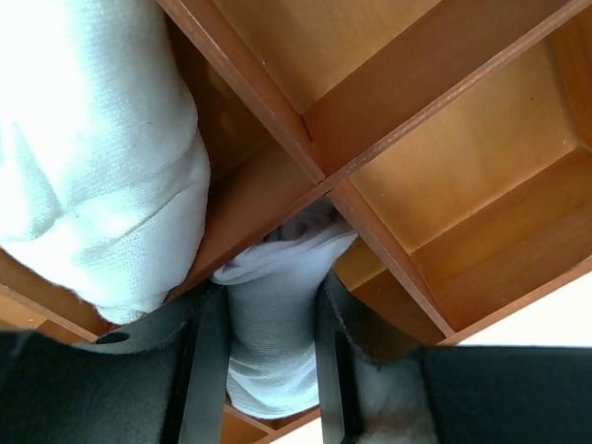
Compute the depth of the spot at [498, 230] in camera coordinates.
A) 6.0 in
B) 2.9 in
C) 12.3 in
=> A
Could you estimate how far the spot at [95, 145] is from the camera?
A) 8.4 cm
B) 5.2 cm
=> A
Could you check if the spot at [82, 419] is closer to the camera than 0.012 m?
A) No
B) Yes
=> A
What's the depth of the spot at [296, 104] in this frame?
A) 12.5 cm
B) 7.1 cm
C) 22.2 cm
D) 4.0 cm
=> A
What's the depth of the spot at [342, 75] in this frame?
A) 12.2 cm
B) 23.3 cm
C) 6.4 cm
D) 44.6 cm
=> A
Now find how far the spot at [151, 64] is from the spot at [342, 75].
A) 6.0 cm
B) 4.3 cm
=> A
